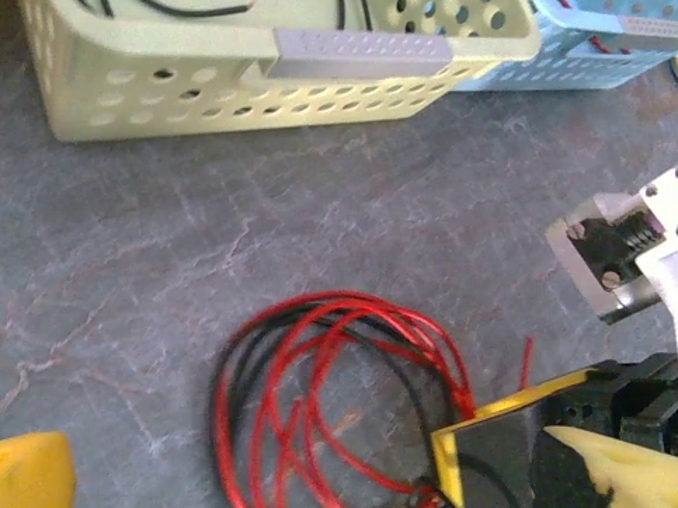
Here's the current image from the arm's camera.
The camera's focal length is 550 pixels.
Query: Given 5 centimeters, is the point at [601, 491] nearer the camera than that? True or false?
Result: false
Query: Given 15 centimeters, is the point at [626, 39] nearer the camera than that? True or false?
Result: false
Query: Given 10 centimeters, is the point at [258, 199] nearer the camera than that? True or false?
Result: false
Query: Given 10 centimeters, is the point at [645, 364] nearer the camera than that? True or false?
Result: false
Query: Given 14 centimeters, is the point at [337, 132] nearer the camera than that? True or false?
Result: false
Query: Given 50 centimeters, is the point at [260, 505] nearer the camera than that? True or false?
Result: true
